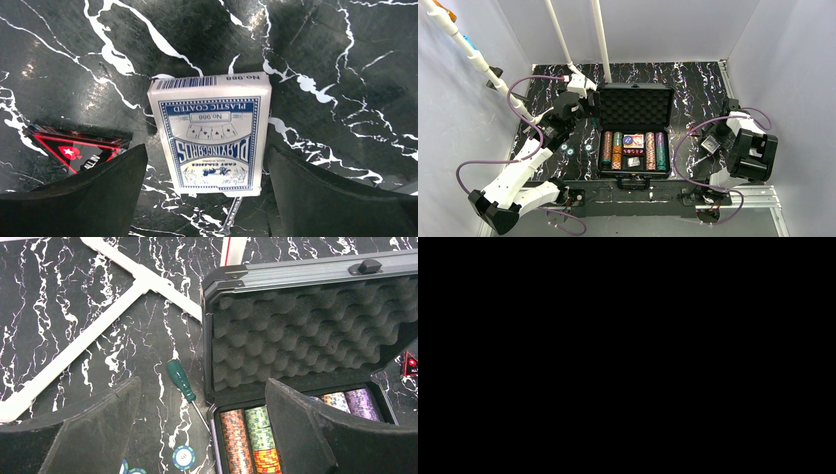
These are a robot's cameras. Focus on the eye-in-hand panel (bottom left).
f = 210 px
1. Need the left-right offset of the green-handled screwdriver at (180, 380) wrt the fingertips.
Probably 4.3 cm to the left.
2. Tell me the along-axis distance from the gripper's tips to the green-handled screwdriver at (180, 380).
14.0 cm in the pointing direction.
